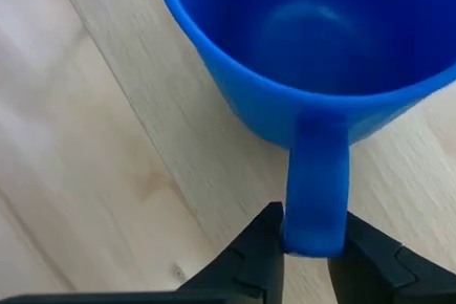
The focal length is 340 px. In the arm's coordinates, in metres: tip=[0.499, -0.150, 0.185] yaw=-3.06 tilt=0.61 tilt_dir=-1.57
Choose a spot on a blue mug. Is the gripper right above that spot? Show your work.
Blue mug: pixel (328, 46)
Where the gripper would land: (312, 217)
Gap right in the image ≈ 0.012 m
Gap up in the image ≈ 0.077 m
Image right, in the arm's axes = (cos(yaw), sin(yaw)) = (cos(-3.06), sin(-3.06)) = (-0.997, -0.082)
Image up, in the arm's axes = (-sin(yaw), cos(yaw)) = (0.082, -0.997)
Move = gap right * image right + gap up * image up = 0.012 * (-0.997, -0.082) + 0.077 * (0.082, -0.997) = (-0.006, -0.078) m
New position = tip + move = (0.499, -0.150) + (-0.006, -0.078) = (0.493, -0.228) m
Distance to move = sqrt((-0.006)^2 + (-0.078)^2) = 0.078 m
Lined up (within 0.02 m)? 0.078 >= 0.02, so no
